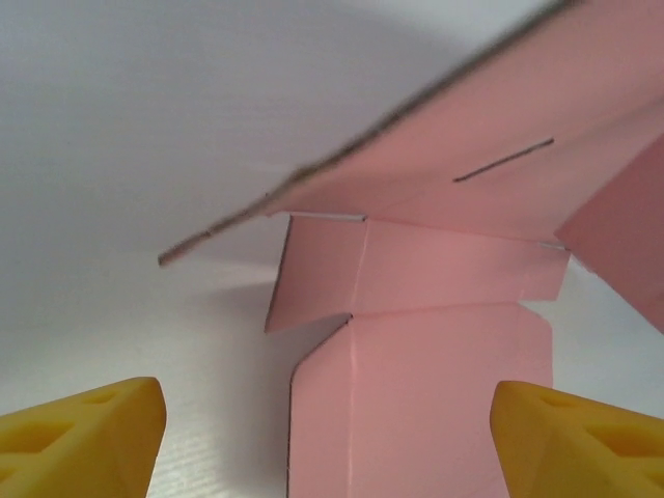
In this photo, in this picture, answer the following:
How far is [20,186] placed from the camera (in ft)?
0.43

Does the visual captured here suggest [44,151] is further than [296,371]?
No

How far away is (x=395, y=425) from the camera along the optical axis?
0.20 metres

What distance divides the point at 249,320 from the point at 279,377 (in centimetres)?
2.8

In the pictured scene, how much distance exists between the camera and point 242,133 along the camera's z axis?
170 millimetres

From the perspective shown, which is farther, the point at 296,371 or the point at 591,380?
the point at 591,380

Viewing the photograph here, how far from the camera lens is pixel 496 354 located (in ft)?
0.78

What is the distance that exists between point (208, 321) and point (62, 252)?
5.5 cm

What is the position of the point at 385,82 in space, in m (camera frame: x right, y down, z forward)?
(0.030, -0.087, 0.211)

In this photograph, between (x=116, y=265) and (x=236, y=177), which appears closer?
(x=116, y=265)

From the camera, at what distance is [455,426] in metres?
0.22

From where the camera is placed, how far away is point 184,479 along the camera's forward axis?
5.95 inches

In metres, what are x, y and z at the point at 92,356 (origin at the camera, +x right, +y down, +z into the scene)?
(-0.081, 0.037, 0.138)

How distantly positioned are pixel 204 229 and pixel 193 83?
0.06 m

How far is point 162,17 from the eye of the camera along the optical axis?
0.15 meters

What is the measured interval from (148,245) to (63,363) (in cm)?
4.8

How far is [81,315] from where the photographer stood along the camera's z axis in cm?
13.7
